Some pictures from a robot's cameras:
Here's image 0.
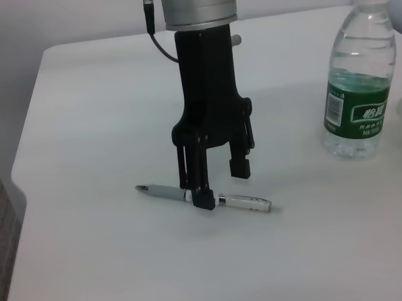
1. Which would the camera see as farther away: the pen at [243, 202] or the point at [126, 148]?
point at [126, 148]
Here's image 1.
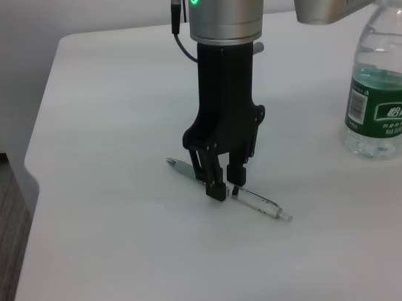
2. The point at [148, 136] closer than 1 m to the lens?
yes
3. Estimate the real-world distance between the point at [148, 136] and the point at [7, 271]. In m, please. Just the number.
1.064
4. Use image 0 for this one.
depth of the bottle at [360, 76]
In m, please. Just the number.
0.423
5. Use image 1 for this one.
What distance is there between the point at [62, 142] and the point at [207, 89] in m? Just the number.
0.238
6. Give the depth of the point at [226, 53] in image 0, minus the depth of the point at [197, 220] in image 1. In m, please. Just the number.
-0.060
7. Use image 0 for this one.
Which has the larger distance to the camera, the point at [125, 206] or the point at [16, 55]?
point at [16, 55]
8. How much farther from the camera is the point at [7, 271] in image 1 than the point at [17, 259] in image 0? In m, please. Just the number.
0.967
